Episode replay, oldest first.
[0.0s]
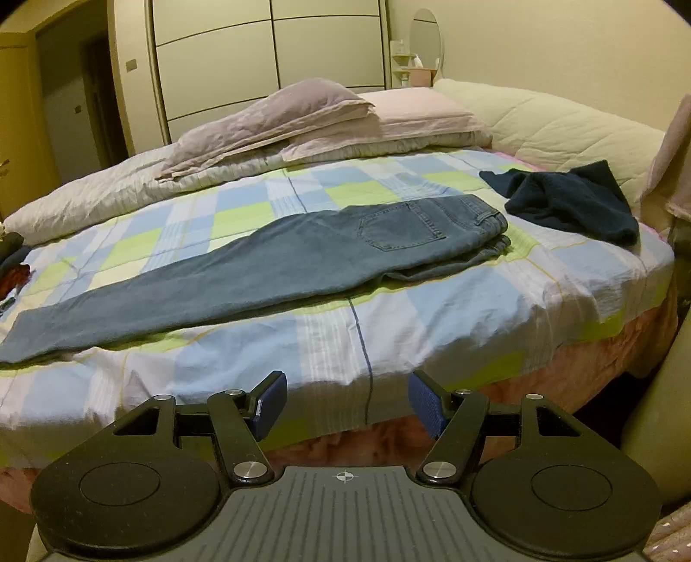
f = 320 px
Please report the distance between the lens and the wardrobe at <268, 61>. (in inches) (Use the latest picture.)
The wardrobe at <268, 61> lies at roughly 65.5 inches from the camera.
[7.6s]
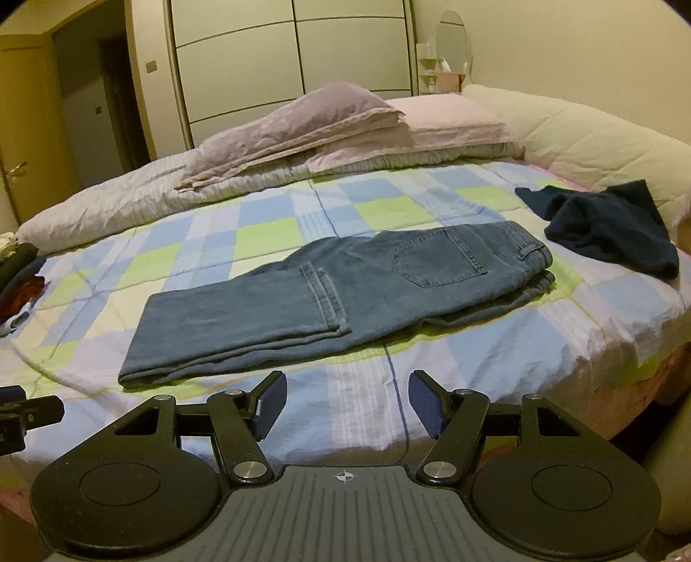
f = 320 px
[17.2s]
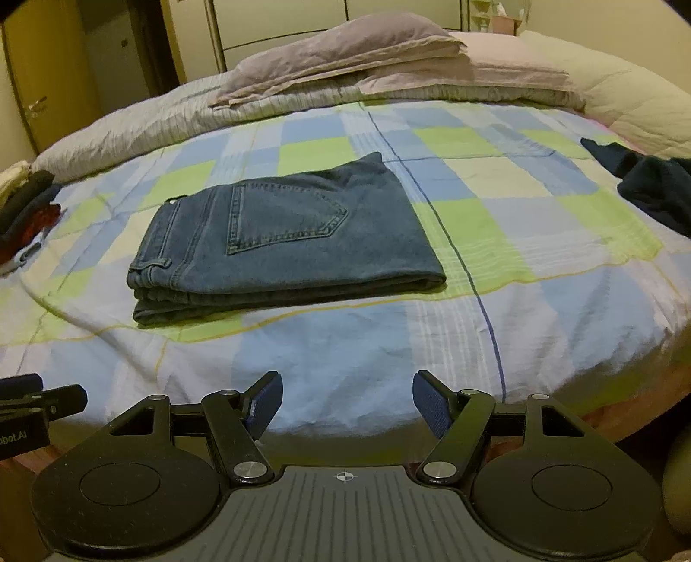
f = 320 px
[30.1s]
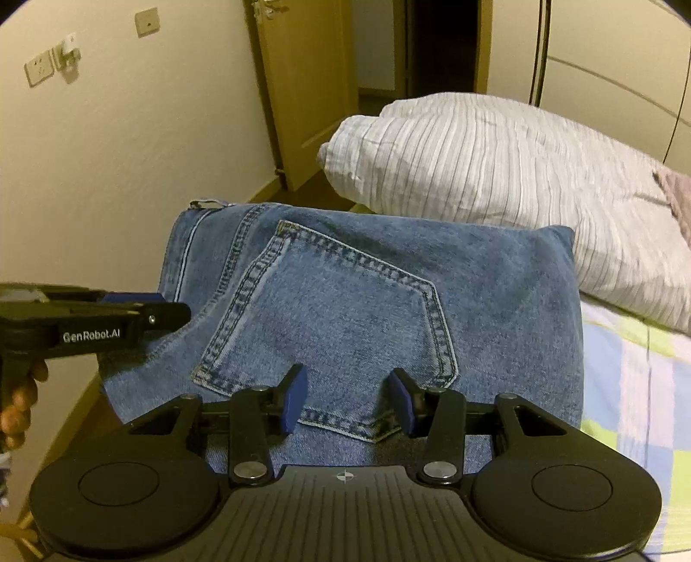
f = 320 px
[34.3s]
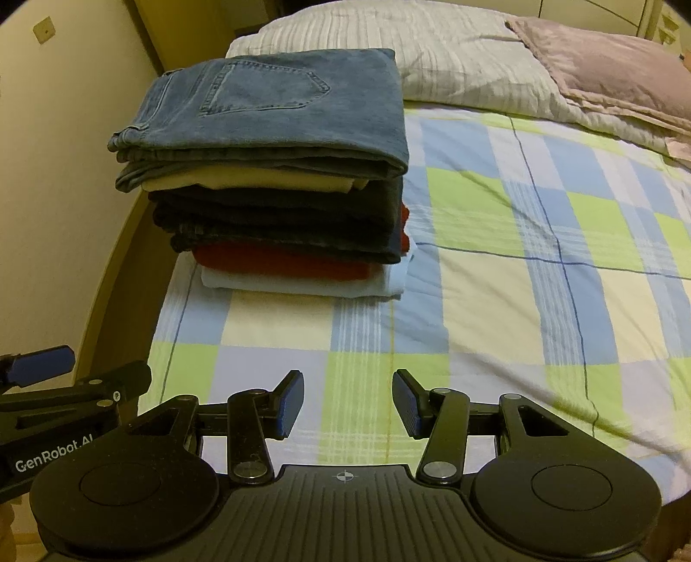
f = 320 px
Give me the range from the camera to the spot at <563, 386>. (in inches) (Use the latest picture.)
The spot at <563, 386> has a depth from the camera of 11.6 inches.
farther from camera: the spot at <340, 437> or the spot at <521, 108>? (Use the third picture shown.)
Of the spot at <340, 437> and the spot at <521, 108>, the one with the larger depth is the spot at <521, 108>.
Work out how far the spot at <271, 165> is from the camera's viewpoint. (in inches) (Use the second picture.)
The spot at <271, 165> lies at roughly 35.3 inches from the camera.
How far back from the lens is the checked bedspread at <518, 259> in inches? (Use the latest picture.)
The depth at the checked bedspread at <518, 259> is 14.4 inches.
